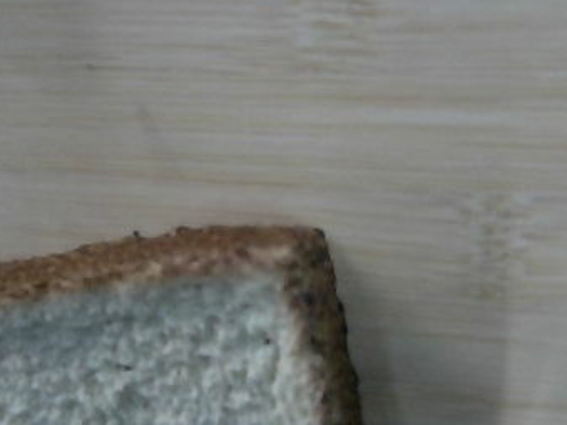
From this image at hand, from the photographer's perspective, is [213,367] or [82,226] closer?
[213,367]

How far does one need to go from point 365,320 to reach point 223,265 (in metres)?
0.036

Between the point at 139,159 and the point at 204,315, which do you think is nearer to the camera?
the point at 204,315

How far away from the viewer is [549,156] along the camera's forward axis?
0.459 ft

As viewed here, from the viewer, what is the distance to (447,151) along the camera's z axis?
0.469 ft

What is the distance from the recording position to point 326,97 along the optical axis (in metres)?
0.145

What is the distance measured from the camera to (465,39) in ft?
0.452

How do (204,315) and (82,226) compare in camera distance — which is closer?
(204,315)

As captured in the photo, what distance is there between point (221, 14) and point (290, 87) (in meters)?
0.018

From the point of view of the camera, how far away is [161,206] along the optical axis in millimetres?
157

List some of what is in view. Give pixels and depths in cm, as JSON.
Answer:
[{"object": "cutting board", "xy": [531, 149], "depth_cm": 14.0}]

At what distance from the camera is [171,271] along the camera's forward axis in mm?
135

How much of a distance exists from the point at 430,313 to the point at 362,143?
0.036m

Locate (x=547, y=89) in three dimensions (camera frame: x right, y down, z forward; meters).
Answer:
(0.045, -0.021, 0.137)

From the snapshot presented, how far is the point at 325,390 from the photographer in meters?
0.136

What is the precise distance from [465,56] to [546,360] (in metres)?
0.059

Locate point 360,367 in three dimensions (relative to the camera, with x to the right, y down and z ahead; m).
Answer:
(0.016, 0.031, 0.157)

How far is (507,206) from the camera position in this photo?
5.65 inches
